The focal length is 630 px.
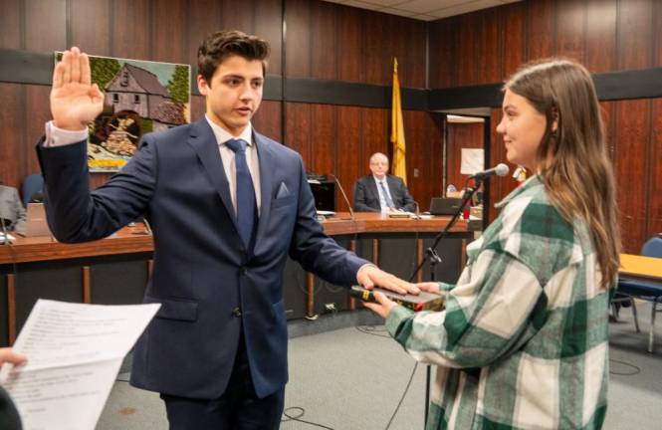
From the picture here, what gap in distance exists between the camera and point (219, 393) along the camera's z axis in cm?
151

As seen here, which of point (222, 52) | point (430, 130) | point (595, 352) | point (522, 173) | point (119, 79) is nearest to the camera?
point (595, 352)

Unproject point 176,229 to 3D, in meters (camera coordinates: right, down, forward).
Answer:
(-0.38, 0.04, 1.54)

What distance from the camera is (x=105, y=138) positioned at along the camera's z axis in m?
6.61

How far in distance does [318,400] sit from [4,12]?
4904 millimetres

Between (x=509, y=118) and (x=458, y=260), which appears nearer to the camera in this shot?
(x=509, y=118)

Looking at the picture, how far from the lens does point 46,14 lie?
6.29 m

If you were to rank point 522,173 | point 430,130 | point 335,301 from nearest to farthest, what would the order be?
point 335,301
point 522,173
point 430,130

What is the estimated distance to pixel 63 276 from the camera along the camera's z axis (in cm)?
382

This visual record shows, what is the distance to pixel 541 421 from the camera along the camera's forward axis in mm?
1272

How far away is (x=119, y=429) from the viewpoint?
3.30m

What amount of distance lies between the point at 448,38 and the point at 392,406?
22.5 ft

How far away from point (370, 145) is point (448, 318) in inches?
304

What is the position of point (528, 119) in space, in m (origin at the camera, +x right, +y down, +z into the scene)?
(0.42, -0.20, 1.32)

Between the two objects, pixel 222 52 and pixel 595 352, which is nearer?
pixel 595 352

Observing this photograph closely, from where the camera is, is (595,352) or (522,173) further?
(522,173)

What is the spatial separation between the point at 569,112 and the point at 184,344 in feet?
3.36

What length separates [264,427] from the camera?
162 centimetres

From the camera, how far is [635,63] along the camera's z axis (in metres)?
7.21

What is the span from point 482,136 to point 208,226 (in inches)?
515

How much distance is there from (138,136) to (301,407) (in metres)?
4.16

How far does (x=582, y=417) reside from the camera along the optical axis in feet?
4.24

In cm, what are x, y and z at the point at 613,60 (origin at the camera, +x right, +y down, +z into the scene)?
(335, -183, 741)
